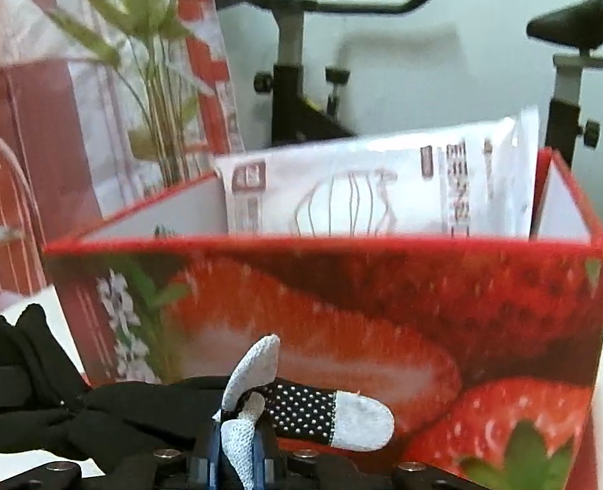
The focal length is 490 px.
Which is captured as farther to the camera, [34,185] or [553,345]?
[34,185]

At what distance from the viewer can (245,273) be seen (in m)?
0.213

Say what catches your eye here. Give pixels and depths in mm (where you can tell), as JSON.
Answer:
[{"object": "exercise bike", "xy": [288, 101], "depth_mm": 1028}, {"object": "white plastic packet", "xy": [377, 186], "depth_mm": 370}, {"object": "glove", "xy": [140, 415]}]

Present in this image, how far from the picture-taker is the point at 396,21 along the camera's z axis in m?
1.136

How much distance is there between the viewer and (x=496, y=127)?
1.140ft

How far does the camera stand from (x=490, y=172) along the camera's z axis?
0.340 meters

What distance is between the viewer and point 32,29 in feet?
1.819

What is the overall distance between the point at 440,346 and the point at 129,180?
0.654 meters

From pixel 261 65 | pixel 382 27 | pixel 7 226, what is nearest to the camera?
pixel 7 226

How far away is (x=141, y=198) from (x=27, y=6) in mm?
361

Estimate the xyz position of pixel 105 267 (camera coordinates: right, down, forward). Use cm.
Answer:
(-10.6, 1.0, 25.0)

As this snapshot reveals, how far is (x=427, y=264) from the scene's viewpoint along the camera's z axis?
0.177m

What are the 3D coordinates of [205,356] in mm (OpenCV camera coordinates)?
(-49, 56, 241)

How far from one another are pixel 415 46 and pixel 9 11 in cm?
92.0

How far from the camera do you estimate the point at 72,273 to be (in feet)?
0.866

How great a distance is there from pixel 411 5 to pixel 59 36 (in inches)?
30.83

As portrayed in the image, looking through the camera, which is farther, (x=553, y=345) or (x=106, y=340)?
(x=106, y=340)

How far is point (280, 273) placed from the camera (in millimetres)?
205
